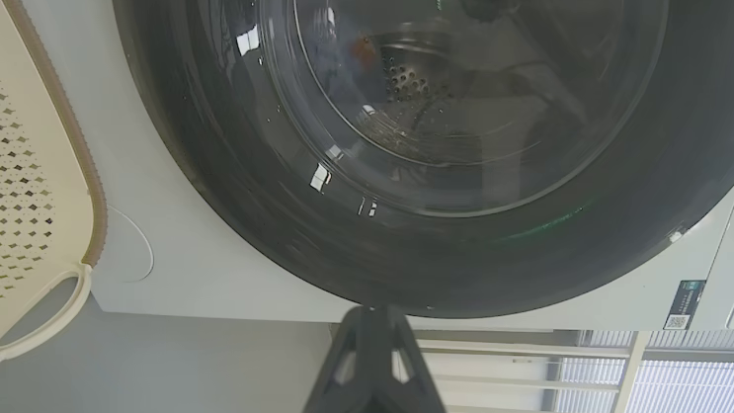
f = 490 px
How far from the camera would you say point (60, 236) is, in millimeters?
443 millimeters
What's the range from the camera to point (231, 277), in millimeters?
518 millimeters
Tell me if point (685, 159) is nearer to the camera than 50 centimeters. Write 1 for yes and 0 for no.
1
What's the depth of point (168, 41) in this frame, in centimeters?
35.5 centimeters
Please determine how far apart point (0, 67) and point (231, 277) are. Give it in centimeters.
27.0 centimeters
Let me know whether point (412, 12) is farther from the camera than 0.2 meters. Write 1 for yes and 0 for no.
1
